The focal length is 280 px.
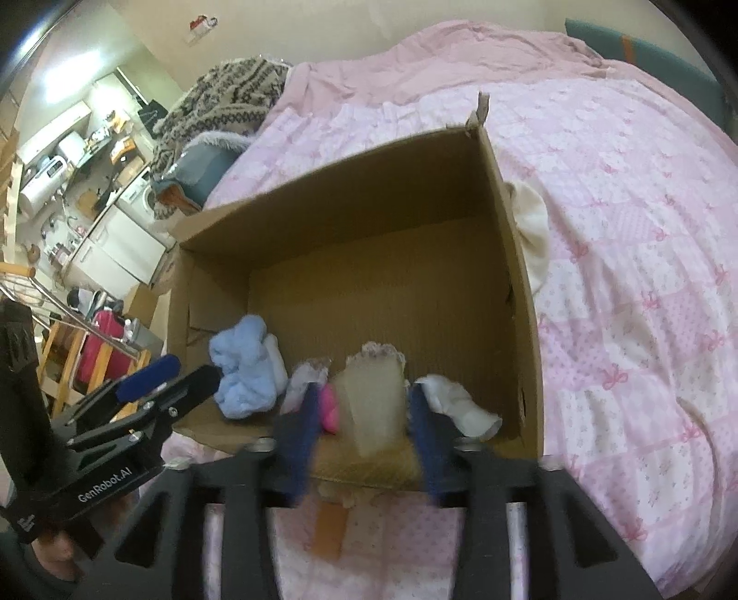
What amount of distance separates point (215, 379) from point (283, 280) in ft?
0.55

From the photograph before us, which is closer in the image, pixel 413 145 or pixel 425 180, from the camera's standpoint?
pixel 413 145

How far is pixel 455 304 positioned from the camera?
21.3 centimetres

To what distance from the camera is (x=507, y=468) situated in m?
0.07

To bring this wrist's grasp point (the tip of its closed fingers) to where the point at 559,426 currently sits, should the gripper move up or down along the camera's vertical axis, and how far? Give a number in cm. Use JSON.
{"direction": "down", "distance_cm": 3.9}

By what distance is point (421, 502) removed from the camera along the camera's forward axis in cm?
17.2

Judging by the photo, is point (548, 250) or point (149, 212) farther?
point (149, 212)

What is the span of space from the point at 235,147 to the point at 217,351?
0.59 m

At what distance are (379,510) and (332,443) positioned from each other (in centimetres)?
6.5

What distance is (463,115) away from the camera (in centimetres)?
42.3

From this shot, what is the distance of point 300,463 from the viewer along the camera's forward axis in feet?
0.25

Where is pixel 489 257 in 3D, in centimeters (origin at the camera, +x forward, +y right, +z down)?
(20.5, 9.7, -5.0)

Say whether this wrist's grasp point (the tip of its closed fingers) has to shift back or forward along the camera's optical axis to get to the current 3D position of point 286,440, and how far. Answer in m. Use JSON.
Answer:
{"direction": "back", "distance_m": 0.046}

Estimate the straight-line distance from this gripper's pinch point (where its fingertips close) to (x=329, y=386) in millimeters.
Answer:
97

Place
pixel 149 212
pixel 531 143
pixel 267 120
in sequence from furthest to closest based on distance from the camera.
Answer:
pixel 149 212 > pixel 267 120 > pixel 531 143

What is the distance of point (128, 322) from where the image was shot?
1221 mm

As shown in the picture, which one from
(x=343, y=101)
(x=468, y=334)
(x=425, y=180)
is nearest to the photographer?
(x=425, y=180)

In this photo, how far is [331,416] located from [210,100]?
0.98 m

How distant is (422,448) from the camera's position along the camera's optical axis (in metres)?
0.09

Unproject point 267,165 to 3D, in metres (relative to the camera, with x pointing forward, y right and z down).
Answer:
(0.536, -0.221, -0.346)

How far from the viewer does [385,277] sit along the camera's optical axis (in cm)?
24.2

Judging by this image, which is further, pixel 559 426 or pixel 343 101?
pixel 343 101

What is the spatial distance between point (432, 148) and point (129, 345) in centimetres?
173.4

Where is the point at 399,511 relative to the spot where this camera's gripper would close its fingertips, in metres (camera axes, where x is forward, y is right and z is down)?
(0.045, 0.023, 0.104)

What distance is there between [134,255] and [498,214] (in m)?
2.85

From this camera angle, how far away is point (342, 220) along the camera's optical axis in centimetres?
22.4

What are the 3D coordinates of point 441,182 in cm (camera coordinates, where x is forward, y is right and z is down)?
(17.2, 5.1, -9.4)
